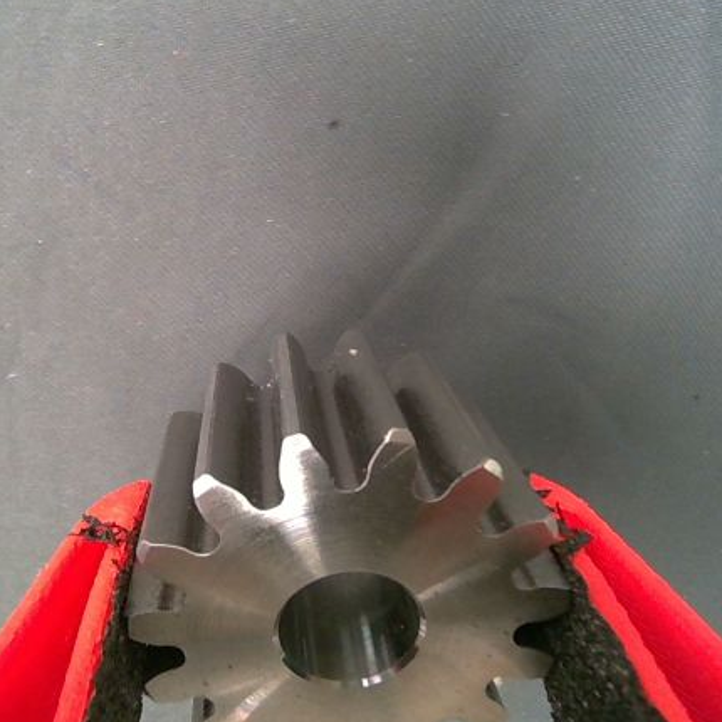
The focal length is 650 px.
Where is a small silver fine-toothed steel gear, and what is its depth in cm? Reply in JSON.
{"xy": [343, 558], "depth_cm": 7.0}
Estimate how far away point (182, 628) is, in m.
0.072
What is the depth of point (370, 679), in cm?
7.6
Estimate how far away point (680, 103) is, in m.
0.135
